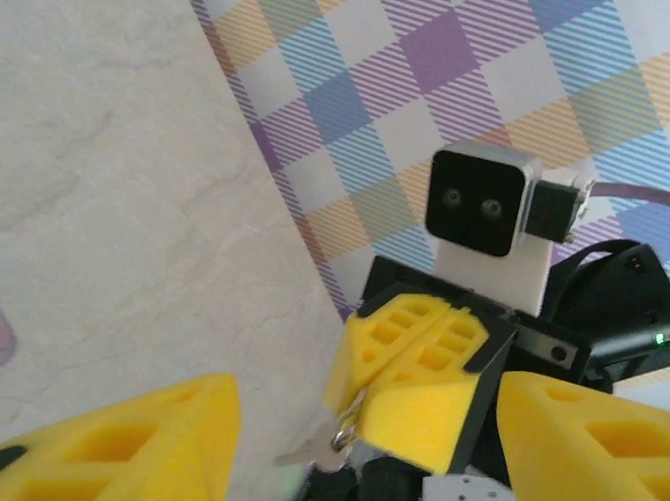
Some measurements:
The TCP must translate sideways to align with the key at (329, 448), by 0.4in left.
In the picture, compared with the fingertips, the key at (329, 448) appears lower.
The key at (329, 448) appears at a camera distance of 5.2in.
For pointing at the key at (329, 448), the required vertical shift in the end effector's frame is down.
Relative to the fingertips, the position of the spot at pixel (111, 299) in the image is higher.
